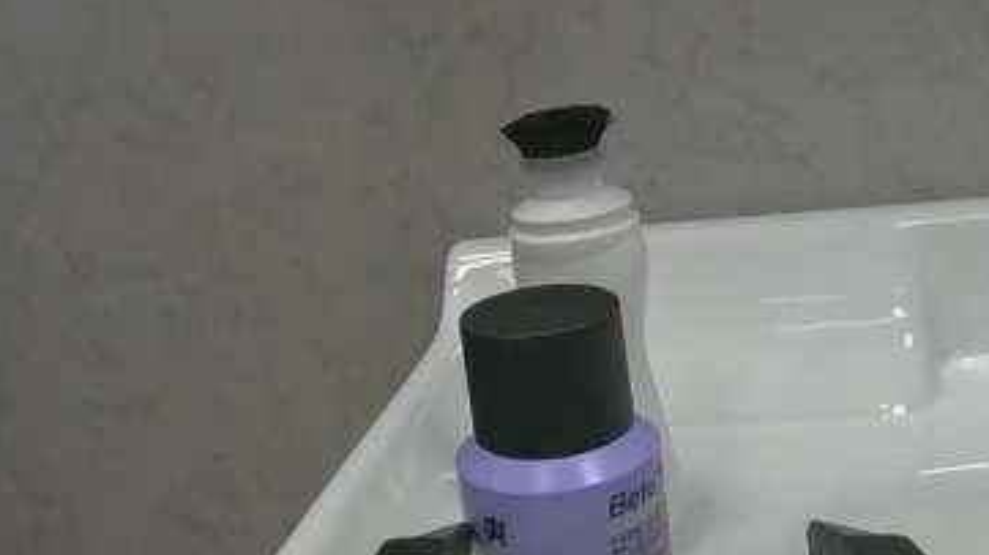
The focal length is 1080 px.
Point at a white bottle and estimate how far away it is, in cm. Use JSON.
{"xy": [575, 228], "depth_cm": 32.6}
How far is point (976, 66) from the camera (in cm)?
47.7
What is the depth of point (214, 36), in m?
0.51
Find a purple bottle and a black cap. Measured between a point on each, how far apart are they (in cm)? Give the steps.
Purple bottle: at (558, 466), depth ≈ 21.1 cm
Black cap: at (545, 351), depth ≈ 20.7 cm
Offset across the image ≈ 2.3 cm
Depth offset = 21.1 − 20.7 = 0.4 cm
Distance = √(offset across the image² + depth offset²) = √(2.3² + 0.4²) = 2.3 cm
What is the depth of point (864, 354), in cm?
46.1
